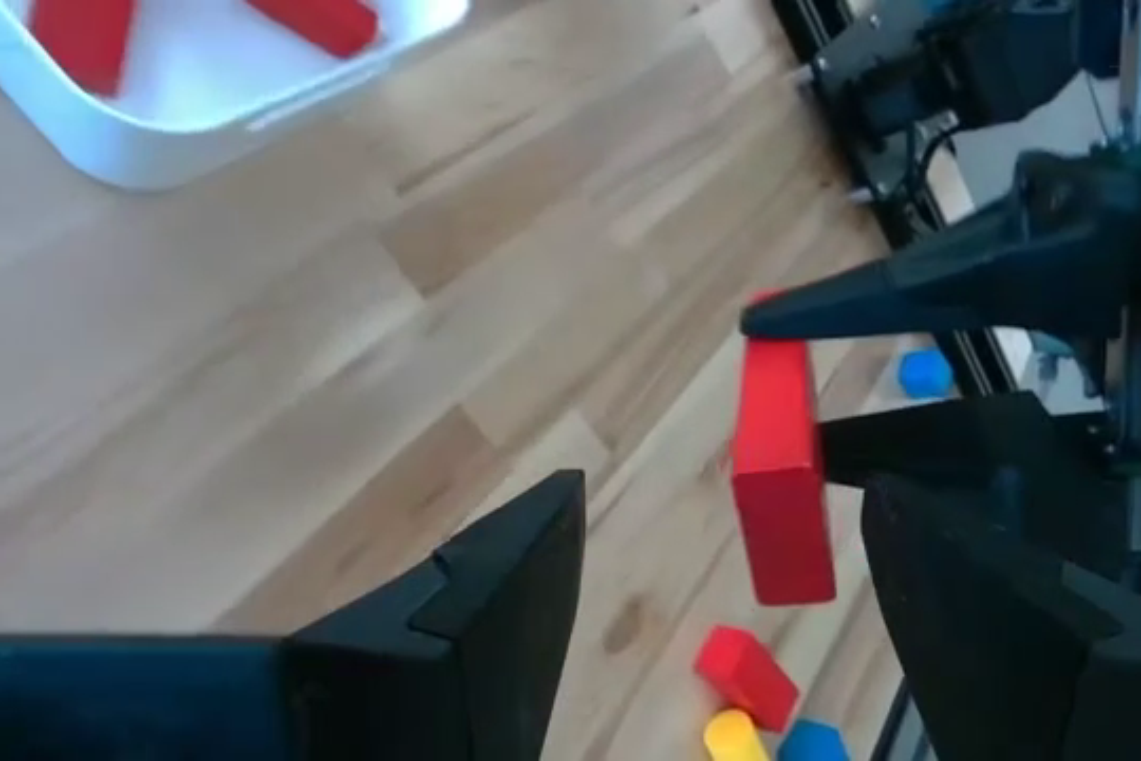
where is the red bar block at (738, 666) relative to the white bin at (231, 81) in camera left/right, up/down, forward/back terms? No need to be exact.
21 centimeters right, 28 centimeters down, 12 centimeters forward
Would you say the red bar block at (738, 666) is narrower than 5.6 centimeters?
Yep
